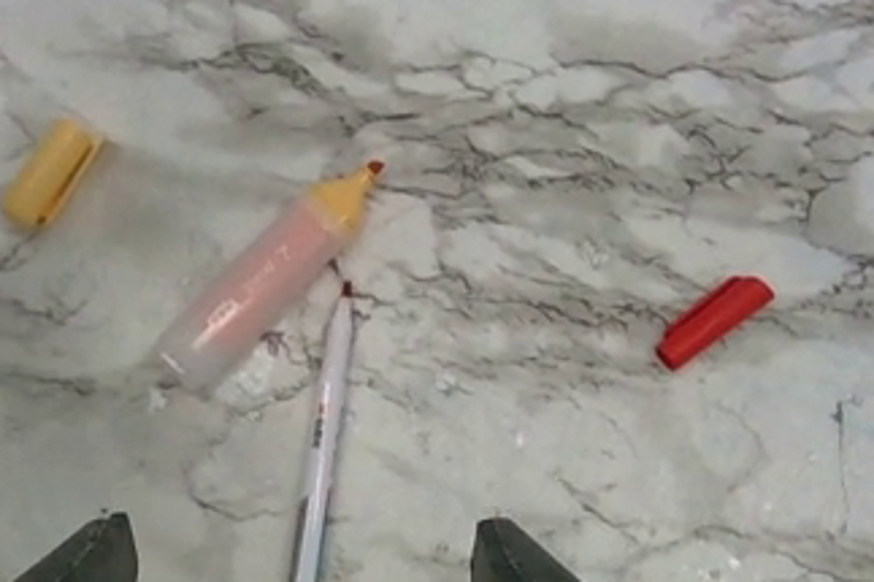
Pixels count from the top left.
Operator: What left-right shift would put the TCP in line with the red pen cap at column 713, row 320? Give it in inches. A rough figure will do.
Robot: 5 inches right
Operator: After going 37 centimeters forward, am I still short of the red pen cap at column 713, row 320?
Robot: no
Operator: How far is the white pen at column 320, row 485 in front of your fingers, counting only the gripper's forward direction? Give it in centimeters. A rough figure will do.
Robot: 13 centimeters
